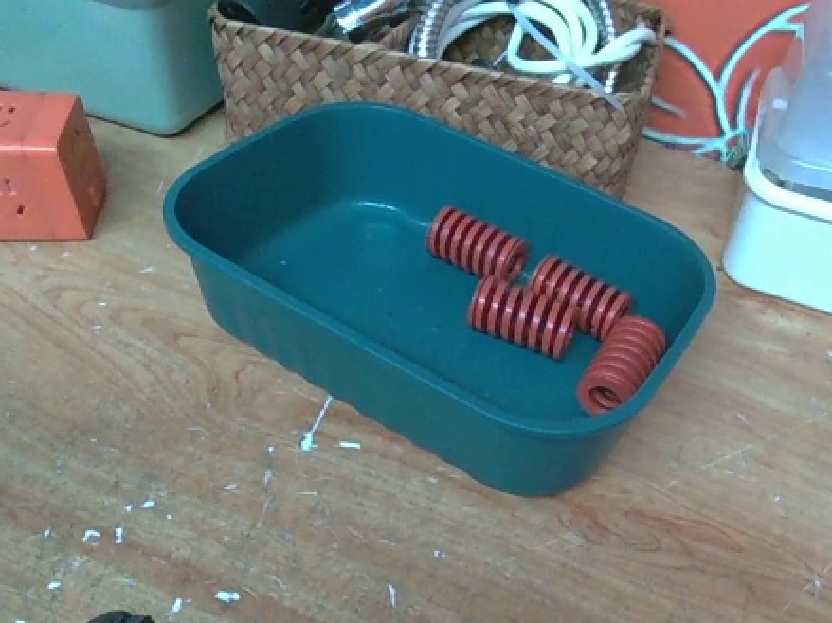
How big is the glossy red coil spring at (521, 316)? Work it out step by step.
Physical size ~ 5.4 cm
Opposite edges: (472, 298), (573, 335)
Apparent size = sqrt((573 - 472)**2 + (335 - 298)**2) = 108 px
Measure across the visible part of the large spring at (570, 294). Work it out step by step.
Physical size ~ 5.2 cm
Opposite edges: (532, 274), (618, 319)
Apparent size = sqrt((618 - 532)**2 + (319 - 274)**2) = 97 px
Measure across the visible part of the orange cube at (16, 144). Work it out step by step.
Physical size ~ 7.7 cm
Opposite edges: (16, 91), (16, 239)
Apparent size = 239 - 91 = 148 px
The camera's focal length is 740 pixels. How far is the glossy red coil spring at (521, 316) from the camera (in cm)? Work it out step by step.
Depth = focal length * physical size / apparent size = 740 * 5.4 / 108 = 37.0 cm
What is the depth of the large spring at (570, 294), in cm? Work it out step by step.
Depth = focal length * physical size / apparent size = 740 * 5.2 / 97 = 39.7 cm
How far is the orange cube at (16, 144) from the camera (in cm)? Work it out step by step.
Depth = focal length * physical size / apparent size = 740 * 7.7 / 148 = 38.5 cm
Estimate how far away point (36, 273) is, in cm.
38.4
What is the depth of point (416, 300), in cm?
40.1
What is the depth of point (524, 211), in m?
0.403
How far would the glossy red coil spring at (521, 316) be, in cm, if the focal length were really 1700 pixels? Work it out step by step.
Depth = focal length * physical size / apparent size = 1700 * 5.4 / 108 = 85.0 cm
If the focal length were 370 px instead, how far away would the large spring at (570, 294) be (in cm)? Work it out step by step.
Depth = focal length * physical size / apparent size = 370 * 5.2 / 97 = 19.8 cm
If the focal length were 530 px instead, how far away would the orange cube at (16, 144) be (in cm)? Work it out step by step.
Depth = focal length * physical size / apparent size = 530 * 7.7 / 148 = 27.6 cm
